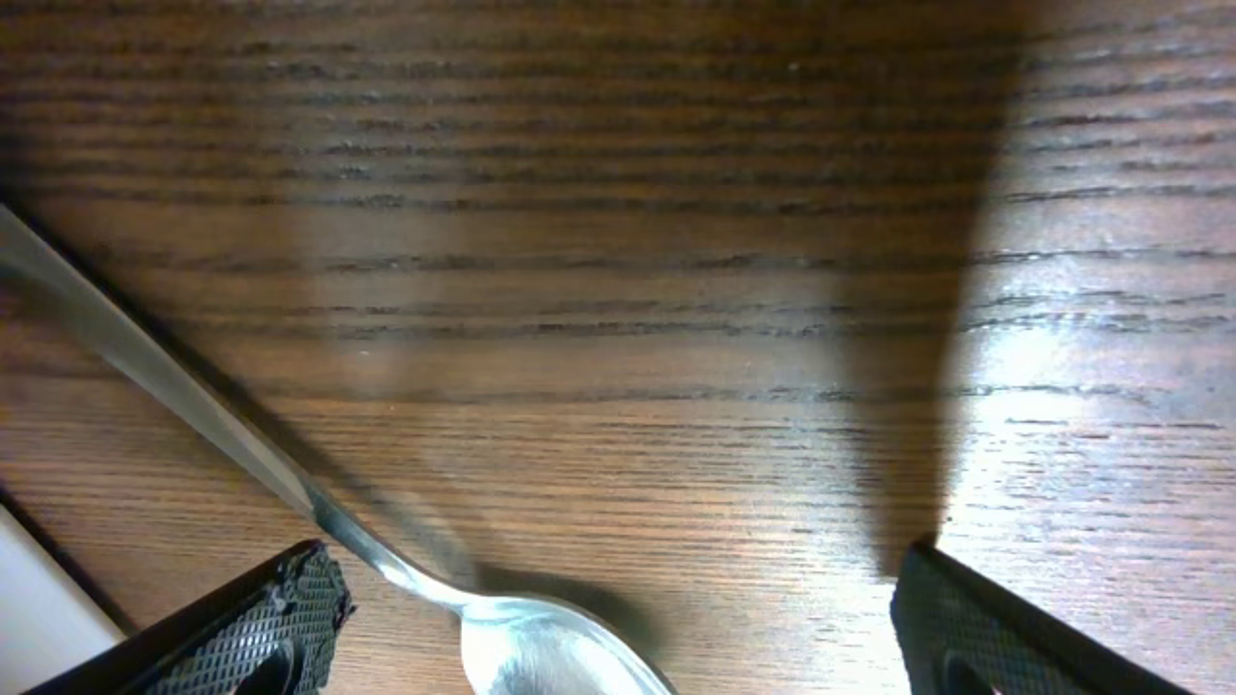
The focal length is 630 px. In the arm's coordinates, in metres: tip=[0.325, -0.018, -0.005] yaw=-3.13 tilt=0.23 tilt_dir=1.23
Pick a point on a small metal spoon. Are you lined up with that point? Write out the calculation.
Small metal spoon: at (543, 647)
Spot straight below the gripper: (614, 545)
Error right in the image ≈ -0.012 m
Error up in the image ≈ -0.025 m
Image right, in the arm's axes = (cos(yaw), sin(yaw)) = (cos(-3.13), sin(-3.13)) = (-1.000, -0.012)
Image up, in the arm's axes = (-sin(yaw), cos(yaw)) = (0.012, -1.000)
Move = error right · image right + error up · image up = -0.012 · (-1.000, -0.012) + (-0.025) · (0.012, -1.000) = (0.012, 0.025) m
Goal = tip + move = (0.325, -0.018) + (0.012, 0.025) = (0.337, 0.007) m
Distance to move = √(0.012² + 0.025²) = 0.028 m
Lined up (within 0.02 m)? 0.028 ≥ 0.02, so no
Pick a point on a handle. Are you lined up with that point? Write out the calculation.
Handle: at (84, 307)
Spot straight below the gripper: (614, 545)
Error right in the image ≈ -0.069 m
Error up in the image ≈ 0.041 m
Image right, in the arm's axes = (cos(yaw), sin(yaw)) = (cos(-3.13), sin(-3.13)) = (-1.000, -0.012)
Image up, in the arm's axes = (-sin(yaw), cos(yaw)) = (0.012, -1.000)
Move = error right · image right + error up · image up = -0.069 · (-1.000, -0.012) + 0.041 · (0.012, -1.000) = (0.069, -0.040) m
Goal = tip + move = (0.325, -0.018) + (0.069, -0.040) = (0.394, -0.058) m
Distance to move = √(0.069² + (-0.040)²) = 0.080 m
Lined up (within 0.02 m)? 0.080 ≥ 0.02, so no
